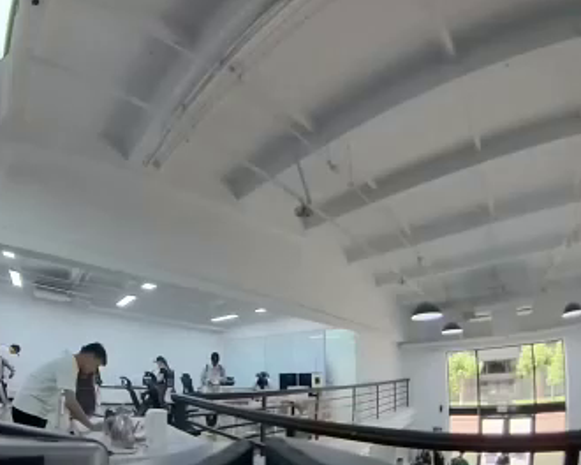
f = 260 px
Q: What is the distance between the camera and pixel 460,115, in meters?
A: Approximately 2.677 m.
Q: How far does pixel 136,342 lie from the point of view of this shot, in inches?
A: About 201.6 in.
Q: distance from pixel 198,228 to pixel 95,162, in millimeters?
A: Approximately 1313 mm.
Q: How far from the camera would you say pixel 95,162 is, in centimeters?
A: About 231.4 cm.
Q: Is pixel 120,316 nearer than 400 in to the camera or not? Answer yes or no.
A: Yes
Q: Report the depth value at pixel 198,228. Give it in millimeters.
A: That's 3037 mm.
